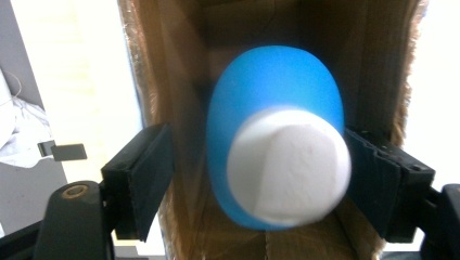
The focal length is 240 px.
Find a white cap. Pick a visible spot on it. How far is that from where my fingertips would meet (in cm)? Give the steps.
Where the fingertips would meet: pixel (250, 145), depth ≈ 11.4 cm
White cap: pixel (288, 161), depth ≈ 6.1 cm
Forward = object depth − fingertip depth = 6.1 − 11.4 = -5.3 cm
Right of the fingertips ≈ 0.5 cm
Down from the fingertips ≈ 0.1 cm
Straight-line distance = √(forward² + right² + down²) = √((-5.3)² + 0.5² + 0.1²) = 5.3 cm
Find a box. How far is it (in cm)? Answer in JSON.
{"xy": [189, 35], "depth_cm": 16.0}
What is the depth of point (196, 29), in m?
0.185
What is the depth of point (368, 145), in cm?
7.6
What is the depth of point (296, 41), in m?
0.225
